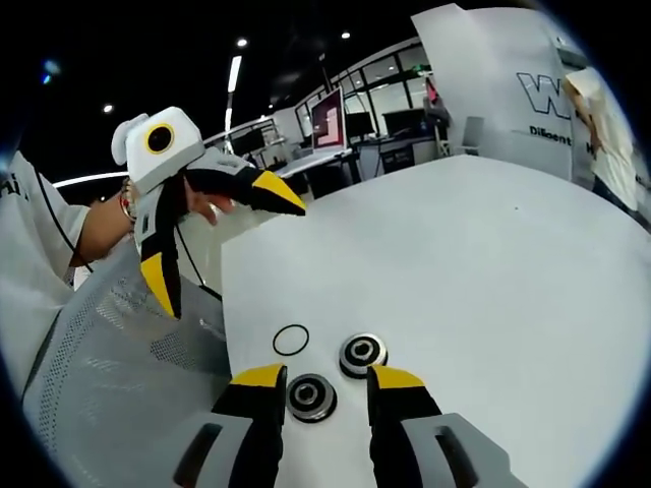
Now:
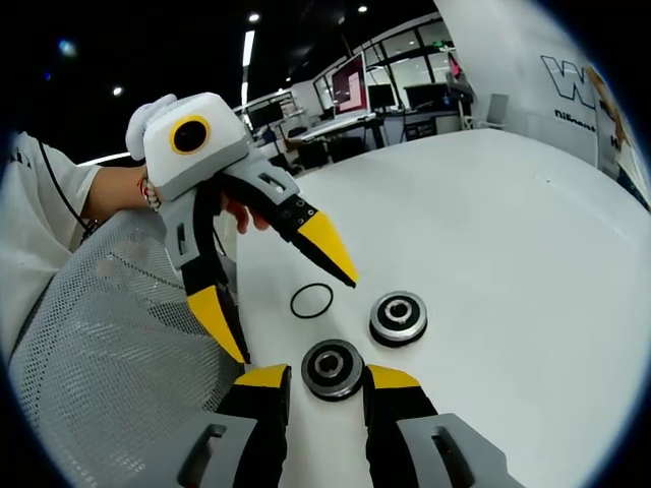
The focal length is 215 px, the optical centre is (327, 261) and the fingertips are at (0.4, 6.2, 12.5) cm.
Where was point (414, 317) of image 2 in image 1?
[375, 354]
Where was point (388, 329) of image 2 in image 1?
[353, 365]
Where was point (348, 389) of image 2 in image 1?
[323, 412]
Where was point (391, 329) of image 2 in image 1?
[356, 365]
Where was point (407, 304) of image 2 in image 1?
[369, 344]
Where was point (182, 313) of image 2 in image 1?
[178, 349]
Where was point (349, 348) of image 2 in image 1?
[322, 380]
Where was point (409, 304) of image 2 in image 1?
[371, 344]
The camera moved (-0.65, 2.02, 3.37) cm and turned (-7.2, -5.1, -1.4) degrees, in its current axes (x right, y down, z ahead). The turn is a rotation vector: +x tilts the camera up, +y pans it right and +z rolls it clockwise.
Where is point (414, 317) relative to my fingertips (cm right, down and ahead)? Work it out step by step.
In image 1: (375, 354)
Lens distortion: too large to triangulate
Estimated depth ≈ 13.8 cm
Right of the camera ≈ 6.1 cm
Down from the camera ≈ 4.0 cm
Offset = (right, down, depth) - fingertips = (6.1, 4.0, 13.8) - (0.4, 6.2, 12.5) = (5.7, -2.2, 1.3) cm
Would closing now pinch that exact spot? no
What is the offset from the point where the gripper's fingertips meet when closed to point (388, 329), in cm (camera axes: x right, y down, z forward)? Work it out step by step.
In image 1: (353, 365)
Lens distortion: small
Without the rotation = (353, 365) rotated by (7.2, 5.1, 1.4) degrees = (369, 335)
Disparity in x = 369 - 388 = -19 px
Pixels from centre = 369 - 327 = 42 px
Depth = (focal length · move right - pixels from centre · move ahead) / disparity = (215 · (-0.65) - 42 · 3.37) / (-19) = (-139.75 - 141.54) / (-19) = -281.29 / (-19) = 14.8 cm
Right of the camera ≈ 4.5 cm
Down from the camera ≈ 5.1 cm
Offset = (right, down, depth) - fingertips = (4.5, 5.1, 14.8) - (0.4, 6.2, 12.5) = (4.1, -1.1, 2.3) cm
Would closing now pinch that exact spot? no
